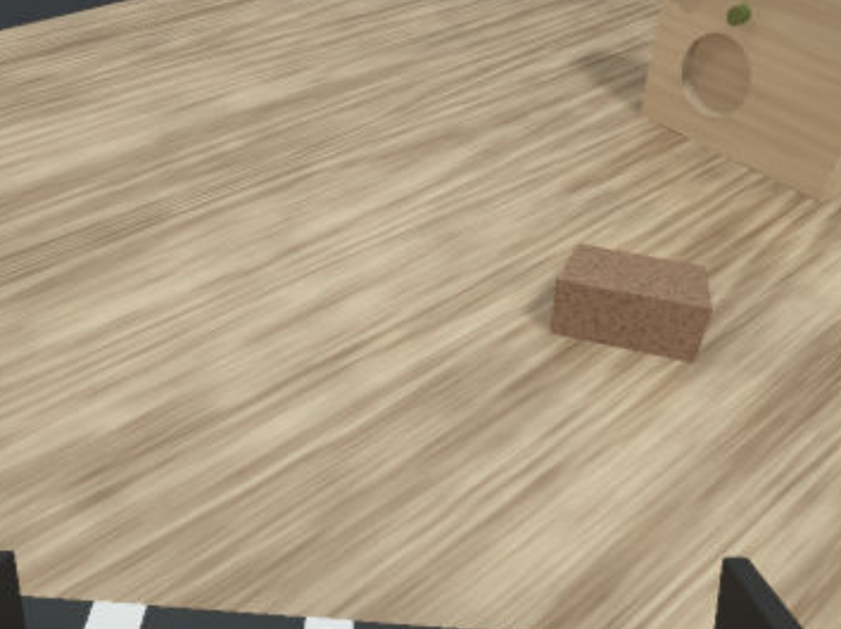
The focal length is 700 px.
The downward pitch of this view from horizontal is 42°.
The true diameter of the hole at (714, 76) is 1.9 inches.
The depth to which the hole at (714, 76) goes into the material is 0.4 inches.
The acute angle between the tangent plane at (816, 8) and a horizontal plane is 90°.
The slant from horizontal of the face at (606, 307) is 90°.
